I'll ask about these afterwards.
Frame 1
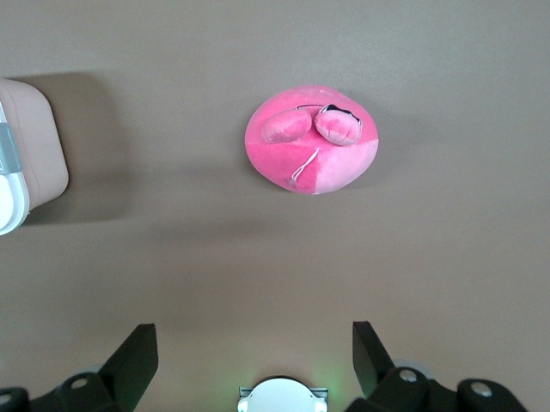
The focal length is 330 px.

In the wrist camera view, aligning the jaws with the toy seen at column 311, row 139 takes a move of 5.4 centimeters to the right and 11.3 centimeters up.
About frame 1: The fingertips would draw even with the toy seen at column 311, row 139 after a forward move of 25.0 centimeters.
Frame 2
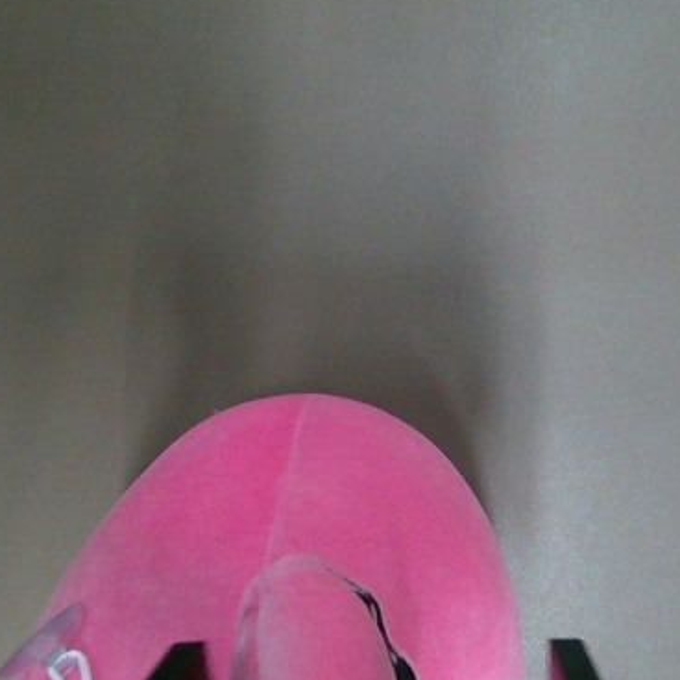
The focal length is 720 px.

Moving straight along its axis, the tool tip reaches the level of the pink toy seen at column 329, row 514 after 1.8 centimeters.
